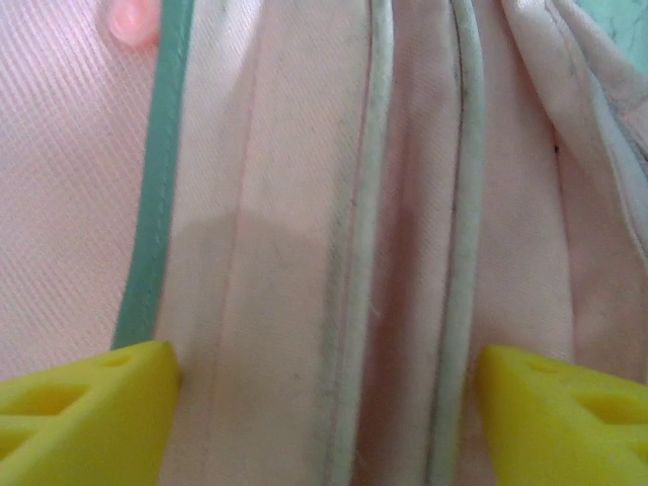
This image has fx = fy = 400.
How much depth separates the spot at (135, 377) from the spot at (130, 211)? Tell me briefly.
Approximately 2.7 cm.

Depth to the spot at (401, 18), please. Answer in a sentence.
The spot at (401, 18) sits about 10.2 cm away.

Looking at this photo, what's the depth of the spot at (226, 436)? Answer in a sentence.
I'd say 8.8 cm.

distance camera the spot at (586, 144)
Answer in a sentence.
The depth is 9.7 cm.

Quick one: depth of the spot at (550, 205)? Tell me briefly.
Roughly 10.5 cm from the viewpoint.

